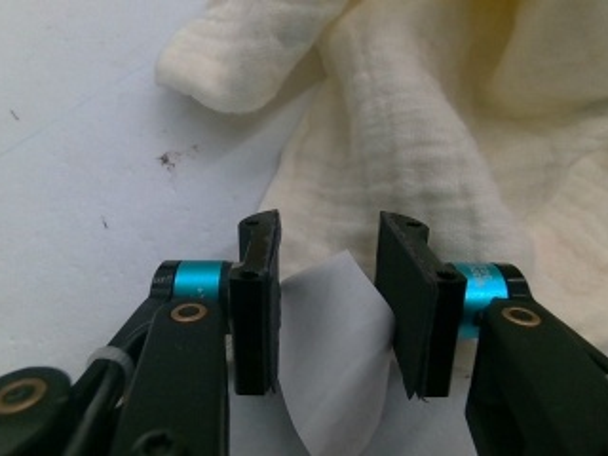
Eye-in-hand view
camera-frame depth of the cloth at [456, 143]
9.9 cm
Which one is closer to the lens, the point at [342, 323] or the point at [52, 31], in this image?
the point at [342, 323]
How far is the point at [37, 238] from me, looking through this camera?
11.6 cm
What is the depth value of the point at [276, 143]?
13.4 cm
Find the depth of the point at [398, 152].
10.0 cm
